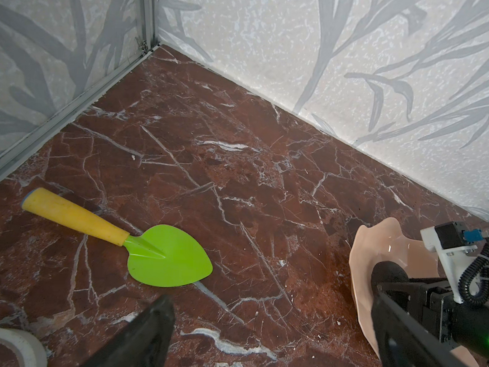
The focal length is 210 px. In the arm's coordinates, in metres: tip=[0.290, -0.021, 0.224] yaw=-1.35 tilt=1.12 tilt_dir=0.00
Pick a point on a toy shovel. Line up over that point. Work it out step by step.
Toy shovel: pixel (168, 260)
Where the gripper would land: (197, 330)
Offset right in the picture ≈ -0.052 m
Offset up in the picture ≈ 0.071 m
Picture right, in the arm's axes = (cos(yaw), sin(yaw)) = (cos(-1.35), sin(-1.35)) = (0.219, -0.976)
Picture up, in the arm's axes = (-sin(yaw), cos(yaw)) = (0.976, 0.219)
Move = offset right × picture right + offset up × picture up = -0.052 × (0.219, -0.976) + 0.071 × (0.976, 0.219) = (0.058, 0.066) m
Target = tip + move = (0.290, -0.021) + (0.058, 0.066) = (0.348, 0.045) m
Distance to move = √(0.058² + 0.066²) = 0.088 m
Lined up already (within 0.02 m)? 0.088 ≥ 0.02, so no
